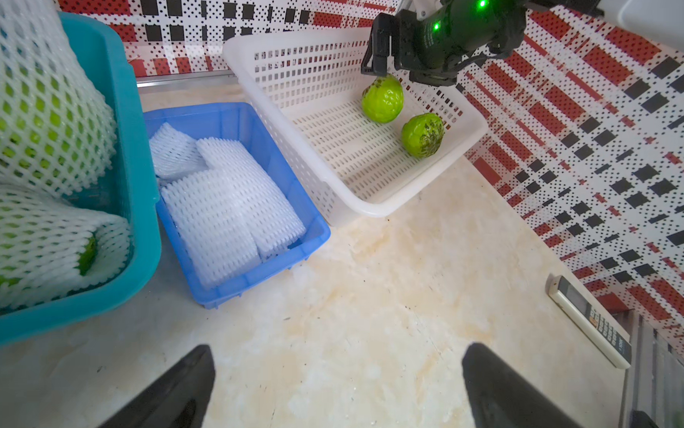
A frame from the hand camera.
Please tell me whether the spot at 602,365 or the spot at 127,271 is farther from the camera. Measured from the camera, the farther of the spot at 602,365 and the spot at 127,271 is the spot at 602,365.
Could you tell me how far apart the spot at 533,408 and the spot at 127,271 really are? Measured point to point, the spot at 533,408 and the spot at 127,271 are 19.3 centimetres apart.
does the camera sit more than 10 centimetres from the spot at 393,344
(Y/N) Y.
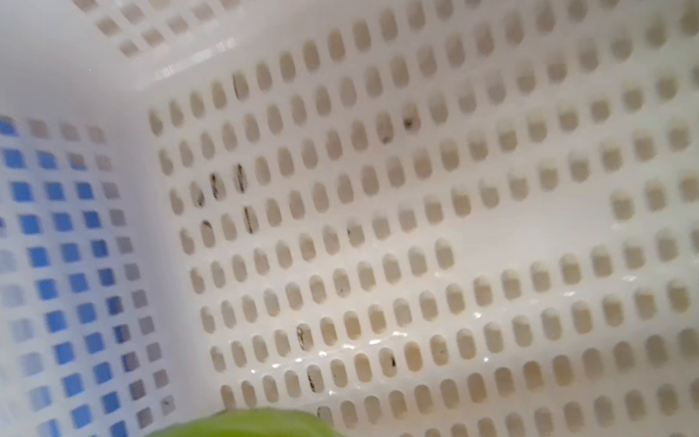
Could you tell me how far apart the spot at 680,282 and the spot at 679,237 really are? Measured point to point, the spot at 680,282 and the spot at 679,237 are 1.4 centimetres apart.
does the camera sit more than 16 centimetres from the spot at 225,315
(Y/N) Y.
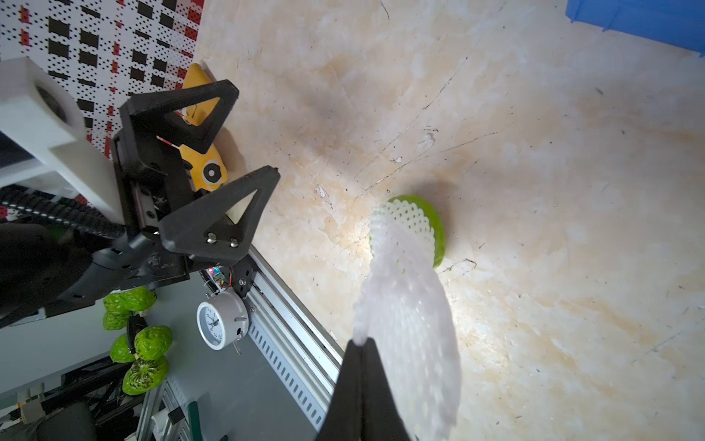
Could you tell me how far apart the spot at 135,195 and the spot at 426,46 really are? Measured point to point, the spot at 135,195 and the spot at 426,46 are 29.1 centimetres apart.
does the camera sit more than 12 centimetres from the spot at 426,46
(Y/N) Y.
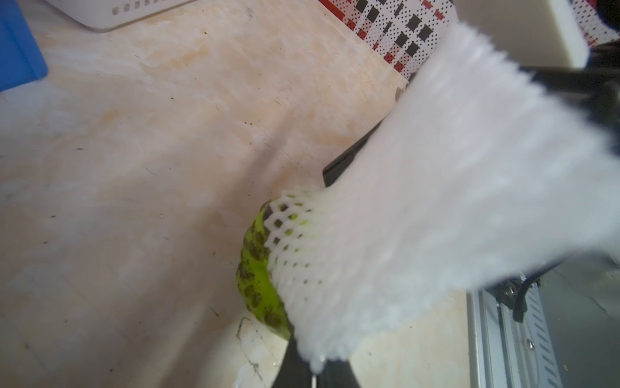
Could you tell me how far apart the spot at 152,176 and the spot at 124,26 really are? Measured point to point, the spot at 152,176 and the spot at 124,26 are 14.8 centimetres apart.
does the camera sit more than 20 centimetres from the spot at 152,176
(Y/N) N.
